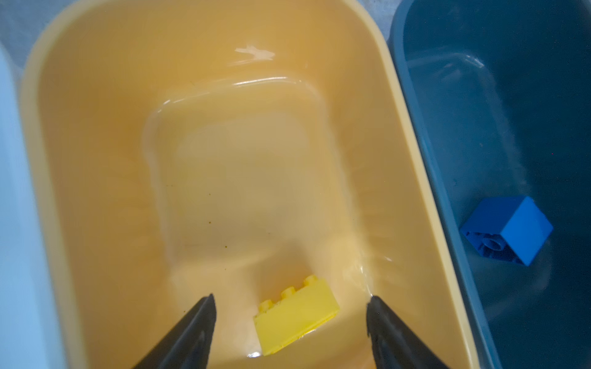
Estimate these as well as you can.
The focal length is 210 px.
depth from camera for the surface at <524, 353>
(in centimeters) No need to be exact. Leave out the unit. 14
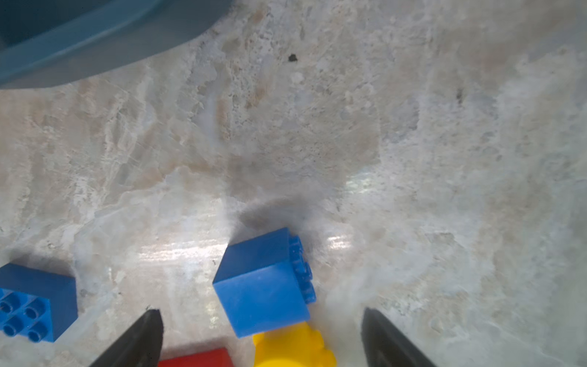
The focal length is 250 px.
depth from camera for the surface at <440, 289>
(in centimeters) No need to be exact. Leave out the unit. 15
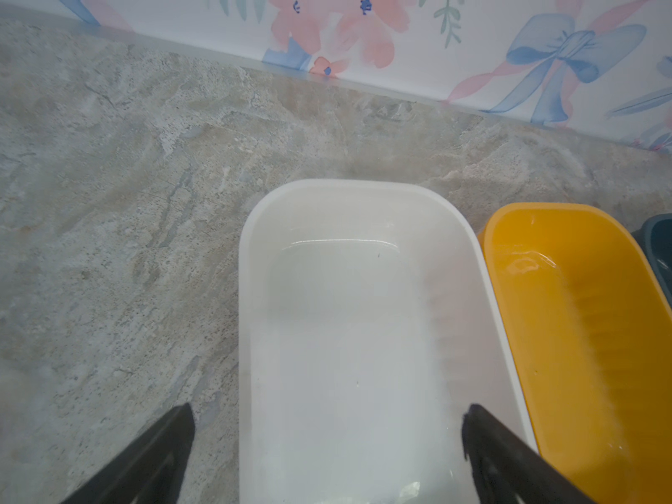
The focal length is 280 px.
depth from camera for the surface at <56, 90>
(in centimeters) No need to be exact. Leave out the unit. 23
